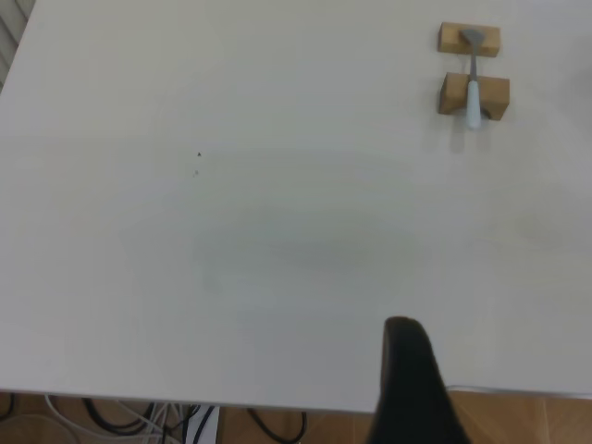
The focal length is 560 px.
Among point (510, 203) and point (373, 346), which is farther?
point (510, 203)

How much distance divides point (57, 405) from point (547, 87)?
3.938 feet

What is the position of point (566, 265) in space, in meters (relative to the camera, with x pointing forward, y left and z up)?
(0.506, -0.234, -0.033)

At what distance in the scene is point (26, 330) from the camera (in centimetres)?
48.2

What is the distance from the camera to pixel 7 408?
1.294 meters

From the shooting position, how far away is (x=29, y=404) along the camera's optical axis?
1.297m

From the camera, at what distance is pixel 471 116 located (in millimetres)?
528

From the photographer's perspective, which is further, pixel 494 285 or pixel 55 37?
pixel 55 37

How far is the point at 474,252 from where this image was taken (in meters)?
0.512

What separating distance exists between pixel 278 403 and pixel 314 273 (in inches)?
4.55

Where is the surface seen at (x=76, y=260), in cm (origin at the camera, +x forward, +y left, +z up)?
(51.0, 20.2, -2.8)

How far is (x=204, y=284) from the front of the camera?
19.65 inches

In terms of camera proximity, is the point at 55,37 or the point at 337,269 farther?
the point at 55,37

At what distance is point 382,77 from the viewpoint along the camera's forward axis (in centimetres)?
59.9

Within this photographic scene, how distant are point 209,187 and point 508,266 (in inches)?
11.17

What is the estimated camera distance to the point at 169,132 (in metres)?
0.570

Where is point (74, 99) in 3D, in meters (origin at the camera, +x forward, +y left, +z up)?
(0.587, 0.234, 0.133)

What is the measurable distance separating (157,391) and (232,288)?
0.341 feet

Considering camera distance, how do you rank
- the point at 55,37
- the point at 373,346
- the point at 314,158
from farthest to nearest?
the point at 55,37
the point at 314,158
the point at 373,346

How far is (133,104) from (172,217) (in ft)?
0.458

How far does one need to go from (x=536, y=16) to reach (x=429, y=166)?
238 millimetres

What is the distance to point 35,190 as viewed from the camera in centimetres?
54.1

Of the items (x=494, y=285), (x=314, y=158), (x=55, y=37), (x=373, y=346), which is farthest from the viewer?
(x=55, y=37)
